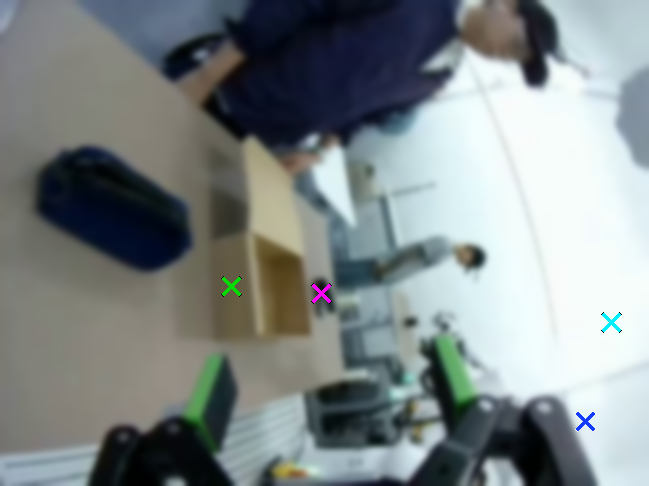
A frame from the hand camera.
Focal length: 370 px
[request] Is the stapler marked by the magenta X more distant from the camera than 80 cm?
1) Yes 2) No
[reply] 1)
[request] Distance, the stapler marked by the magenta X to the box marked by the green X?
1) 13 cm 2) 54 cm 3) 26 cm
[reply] 2)
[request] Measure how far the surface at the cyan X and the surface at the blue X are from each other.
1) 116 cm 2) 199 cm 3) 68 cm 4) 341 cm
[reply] 1)
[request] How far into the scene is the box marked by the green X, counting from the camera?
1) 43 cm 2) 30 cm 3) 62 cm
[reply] 3)
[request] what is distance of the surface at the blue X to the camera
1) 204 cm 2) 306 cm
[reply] 2)
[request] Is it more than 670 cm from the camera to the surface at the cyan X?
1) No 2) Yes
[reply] 1)
